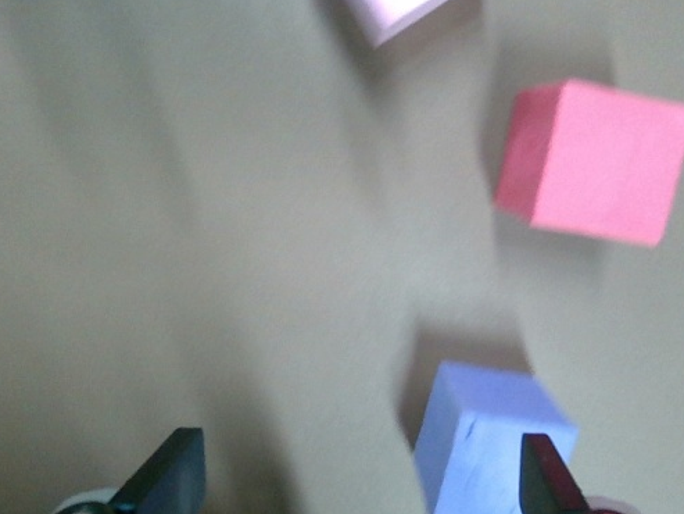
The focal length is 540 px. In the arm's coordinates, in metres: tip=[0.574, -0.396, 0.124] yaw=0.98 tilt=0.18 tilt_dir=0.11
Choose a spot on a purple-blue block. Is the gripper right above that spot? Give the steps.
Purple-blue block: at (480, 410)
Where the gripper would land: (349, 320)
Offset right in the image ≈ 0.059 m
Offset up in the image ≈ -0.030 m
Image right, in the arm's axes = (cos(yaw), sin(yaw)) = (cos(0.98), sin(0.98)) = (0.557, 0.830)
Image up, in the arm's axes = (-sin(yaw), cos(yaw)) = (-0.830, 0.557)
Move = offset right × image right + offset up × image up = 0.059 × (0.557, 0.830) + (-0.030) × (-0.830, 0.557) = (0.058, 0.032) m
Goal = tip + move = (0.574, -0.396) + (0.058, 0.032) = (0.632, -0.364) m
Distance to move = √(0.058² + 0.032²) = 0.066 m
Lined up (within 0.02 m)? 0.066 ≥ 0.02, so no
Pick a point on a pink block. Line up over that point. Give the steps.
Pink block: at (594, 157)
Where the gripper would land: (349, 320)
Offset right in the image ≈ 0.102 m
Offset up in the image ≈ 0.087 m
Image right, in the arm's axes = (cos(yaw), sin(yaw)) = (cos(0.98), sin(0.98)) = (0.557, 0.830)
Image up, in the arm's axes = (-sin(yaw), cos(yaw)) = (-0.830, 0.557)
Move = offset right × image right + offset up × image up = 0.102 × (0.557, 0.830) + 0.087 × (-0.830, 0.557) = (-0.015, 0.133) m
Goal = tip + move = (0.574, -0.396) + (-0.015, 0.133) = (0.559, -0.263) m
Distance to move = √((-0.015)² + 0.133²) = 0.134 m
Lined up to begin with (within 0.02 m)? 0.134 ≥ 0.02, so no
